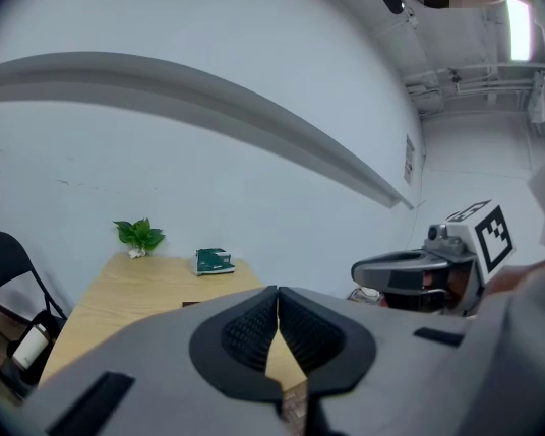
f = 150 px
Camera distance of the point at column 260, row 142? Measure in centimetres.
around 73.1 centimetres

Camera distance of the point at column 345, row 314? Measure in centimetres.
around 6.7 centimetres

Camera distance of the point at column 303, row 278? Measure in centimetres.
around 108.3 centimetres

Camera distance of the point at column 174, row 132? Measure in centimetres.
around 53.9 centimetres

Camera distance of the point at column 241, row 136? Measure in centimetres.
around 67.9 centimetres

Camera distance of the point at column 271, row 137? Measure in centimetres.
around 75.2 centimetres

